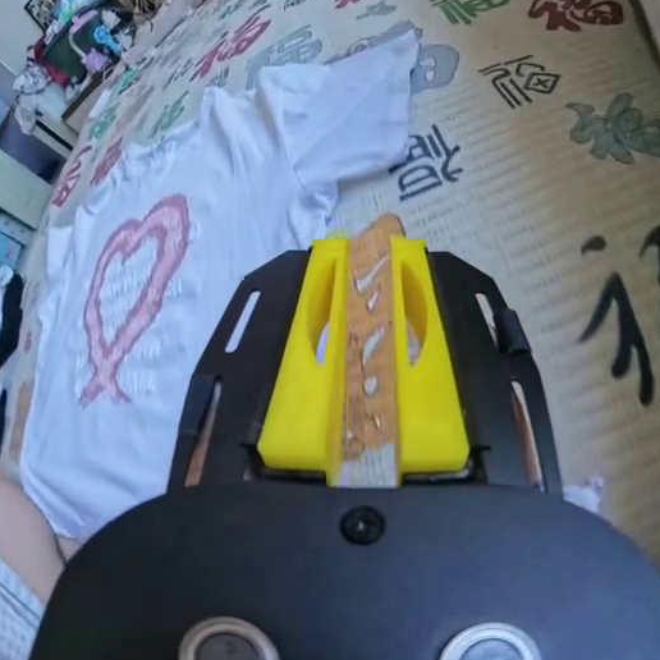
**Question:** Guess how far point (622, 7) is from the lens. Give it in cm.
**Answer:** about 19.0 cm

**Question:** Say the depth of point (175, 306). Give it in cm.
**Answer:** about 35.1 cm

**Question:** Of point (150, 49) and point (489, 70), which is a longer way from the camera?
**Answer:** point (150, 49)

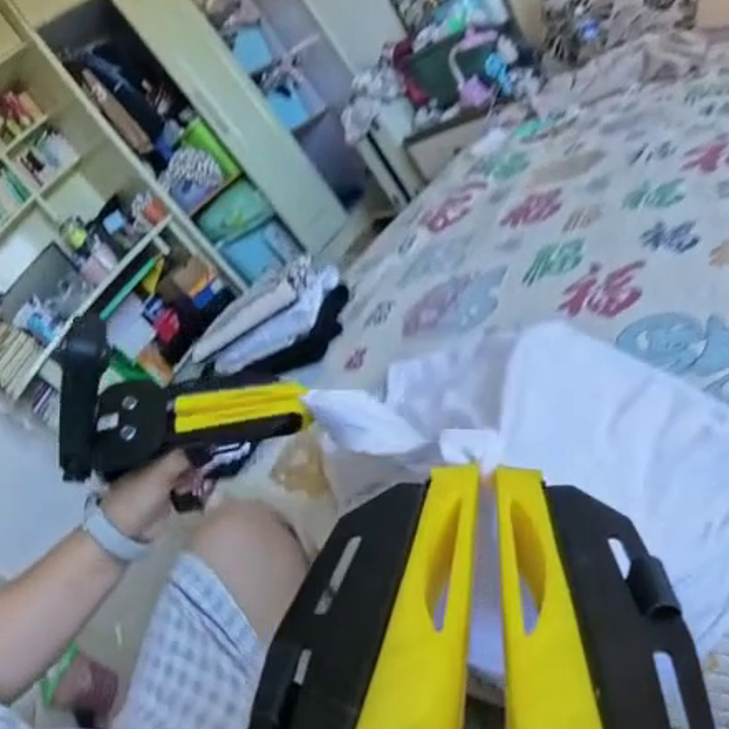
**Question:** Guess how far point (219, 343) is from the lens. Give it in cm.
**Answer:** about 95.0 cm

**Question:** Say the depth of point (221, 144). Give it in cm.
**Answer:** about 239.3 cm

**Question:** Of point (244, 214) and point (347, 312), which is a longer way from the camera?
**Answer:** point (244, 214)

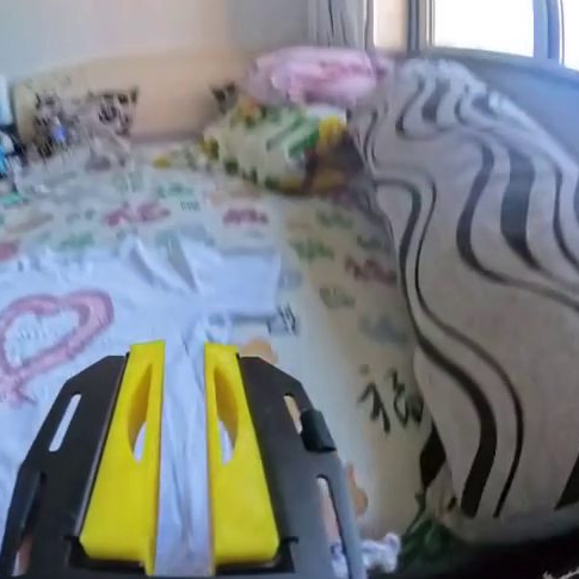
**Question:** Guess how far point (359, 439) is from the lens. Give it in cm.
**Answer:** about 35.9 cm

**Question:** Say the depth of point (435, 460). Give it in cm.
**Answer:** about 33.8 cm

**Question:** Of point (67, 160) and point (299, 328), which is a longer way from the camera?
**Answer:** point (67, 160)

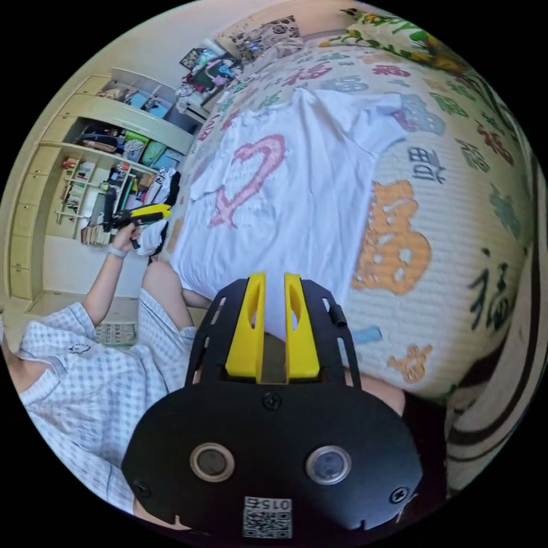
**Question:** Guess how far point (291, 219) is from the lens. Give it in cm.
**Answer:** about 25.6 cm

**Question:** Say the depth of point (365, 330). Give it in cm.
**Answer:** about 17.5 cm

**Question:** Of point (209, 242) and point (291, 245), which is a longer way from the camera?
**Answer:** point (209, 242)

